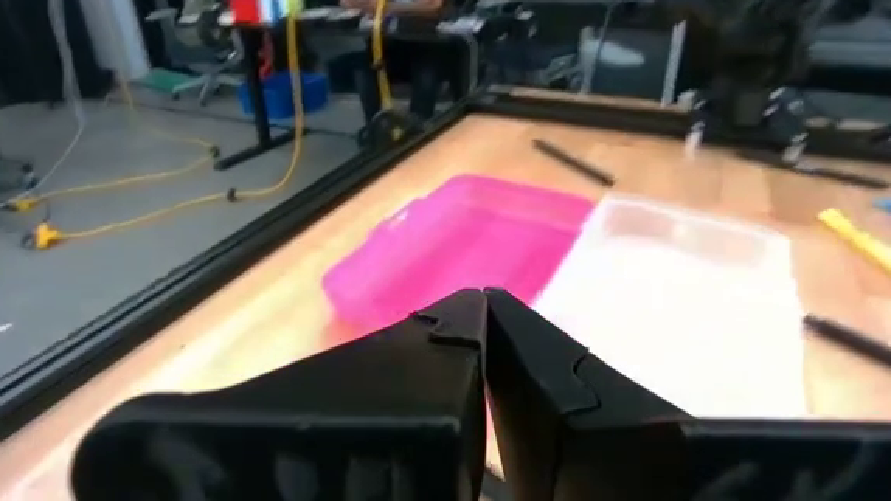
Input: How much should the claw move across and up or down to aim at the black pen at <862, 345>? Answer in centimetres. Just the number. Count right and up as positive.
Output: +26.2, -11.8
Input: distance from camera to the black pen at <862, 345>? Answer in centimetres. Just the number.
Output: 30.7
